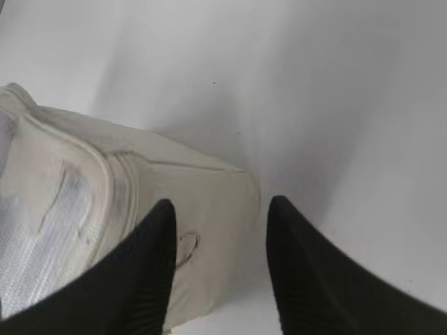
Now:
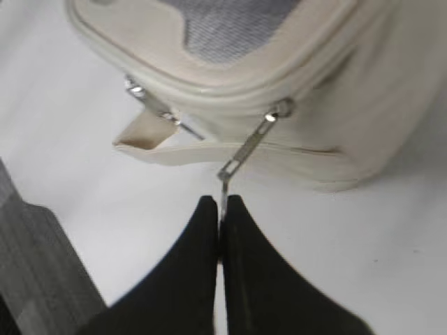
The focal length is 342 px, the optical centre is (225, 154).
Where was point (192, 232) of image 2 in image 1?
on the gripper
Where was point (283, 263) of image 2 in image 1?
on the gripper
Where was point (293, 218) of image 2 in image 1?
out of view
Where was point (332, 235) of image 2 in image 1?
out of view
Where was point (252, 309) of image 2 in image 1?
on the gripper
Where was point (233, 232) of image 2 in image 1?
on the gripper
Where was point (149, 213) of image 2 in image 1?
out of view
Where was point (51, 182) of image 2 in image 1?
out of view
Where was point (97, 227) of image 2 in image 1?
out of view
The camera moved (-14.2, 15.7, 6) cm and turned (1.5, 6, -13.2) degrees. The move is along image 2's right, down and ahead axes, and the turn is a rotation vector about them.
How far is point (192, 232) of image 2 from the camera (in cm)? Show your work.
Match in image 1: it moves with the camera, so can't triangulate
Depth ≈ 9.3 cm
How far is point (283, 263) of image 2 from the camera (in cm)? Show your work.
Match in image 1: it moves with the camera, so can't triangulate
Depth ≈ 7.9 cm
